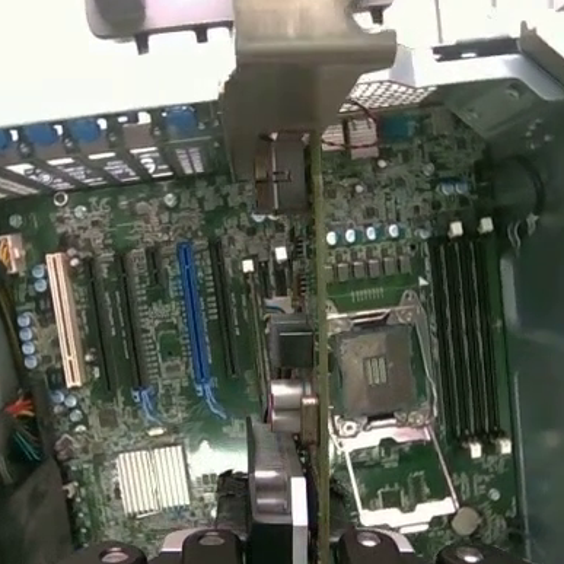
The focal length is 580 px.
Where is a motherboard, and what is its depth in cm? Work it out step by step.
Location: (153, 289)
Opposite edges: (41, 382), (500, 321)
Apparent size = √((500 − 41)² + (382 − 321)²) = 463 px
Physical size ≈ 31.2 cm
Distance = focal length × physical size / apparent size = 580 × 31.2 / 463 = 39.1 cm
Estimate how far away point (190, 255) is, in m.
0.37
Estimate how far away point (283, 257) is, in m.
0.36
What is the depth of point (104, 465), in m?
0.39
